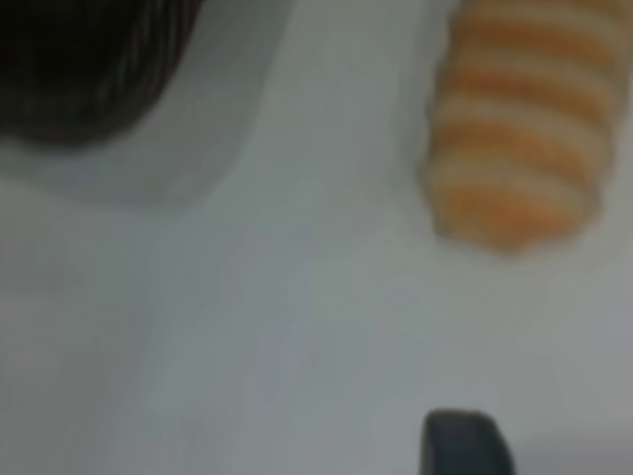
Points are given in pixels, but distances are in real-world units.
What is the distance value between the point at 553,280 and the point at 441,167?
0.059 meters

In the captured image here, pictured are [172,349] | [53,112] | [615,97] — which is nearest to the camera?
[53,112]

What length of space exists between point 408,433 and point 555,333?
6.2 centimetres

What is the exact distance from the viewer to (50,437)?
0.407m

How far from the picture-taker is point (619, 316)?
39.2 centimetres

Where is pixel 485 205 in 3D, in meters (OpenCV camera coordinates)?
(0.056, -0.011, 0.373)

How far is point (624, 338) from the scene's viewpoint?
0.390m

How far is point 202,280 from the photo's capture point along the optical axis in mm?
413

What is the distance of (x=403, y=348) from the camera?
15.69 inches

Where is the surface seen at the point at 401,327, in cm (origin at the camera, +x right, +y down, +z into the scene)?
(3.0, 3.2, 40.0)

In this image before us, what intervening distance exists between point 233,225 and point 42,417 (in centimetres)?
10.0

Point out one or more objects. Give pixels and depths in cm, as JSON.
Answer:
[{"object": "bread", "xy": [549, 41], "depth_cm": 37.4}]

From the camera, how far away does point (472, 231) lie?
0.386 meters

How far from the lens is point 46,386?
1.349ft

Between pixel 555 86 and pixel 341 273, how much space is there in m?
0.100

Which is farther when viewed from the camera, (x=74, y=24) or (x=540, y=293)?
(x=74, y=24)

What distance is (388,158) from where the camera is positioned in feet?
1.359

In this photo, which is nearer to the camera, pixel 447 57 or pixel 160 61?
pixel 160 61
